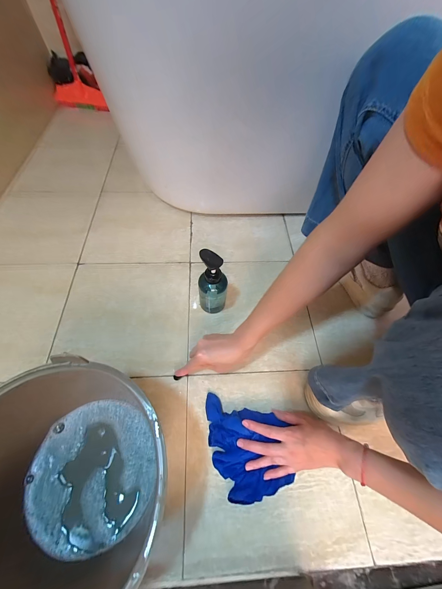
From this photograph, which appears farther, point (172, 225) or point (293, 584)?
point (172, 225)

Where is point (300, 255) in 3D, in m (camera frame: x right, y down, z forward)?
(0.119, -0.058, 0.338)

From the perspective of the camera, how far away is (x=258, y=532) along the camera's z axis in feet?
1.22

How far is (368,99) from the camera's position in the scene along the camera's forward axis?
30.3 centimetres

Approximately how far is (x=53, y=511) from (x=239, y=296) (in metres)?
0.50

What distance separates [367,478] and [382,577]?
0.17m

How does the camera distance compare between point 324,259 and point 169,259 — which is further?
point 169,259

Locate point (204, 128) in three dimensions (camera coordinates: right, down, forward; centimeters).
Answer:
(-3.5, -34.2, 46.7)

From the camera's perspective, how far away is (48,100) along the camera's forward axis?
3.236 ft

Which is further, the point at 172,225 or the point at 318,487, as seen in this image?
the point at 172,225

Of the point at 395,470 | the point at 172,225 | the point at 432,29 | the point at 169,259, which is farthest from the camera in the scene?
the point at 172,225

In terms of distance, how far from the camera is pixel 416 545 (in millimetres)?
370

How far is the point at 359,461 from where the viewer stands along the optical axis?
347 mm

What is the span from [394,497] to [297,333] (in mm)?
299

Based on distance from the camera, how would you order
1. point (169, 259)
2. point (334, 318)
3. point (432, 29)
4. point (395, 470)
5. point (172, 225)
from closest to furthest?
1. point (432, 29)
2. point (395, 470)
3. point (334, 318)
4. point (169, 259)
5. point (172, 225)

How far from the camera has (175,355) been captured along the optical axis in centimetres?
50.9

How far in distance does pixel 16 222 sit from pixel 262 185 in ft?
2.40

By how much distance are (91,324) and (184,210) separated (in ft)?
1.40

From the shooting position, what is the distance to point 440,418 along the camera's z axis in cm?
12.5

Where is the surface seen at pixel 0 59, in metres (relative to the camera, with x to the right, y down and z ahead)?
(-0.836, -0.888, 0.858)

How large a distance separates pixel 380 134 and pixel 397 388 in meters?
0.34

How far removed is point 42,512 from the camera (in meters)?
0.34

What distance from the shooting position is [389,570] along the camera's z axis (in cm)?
35.5
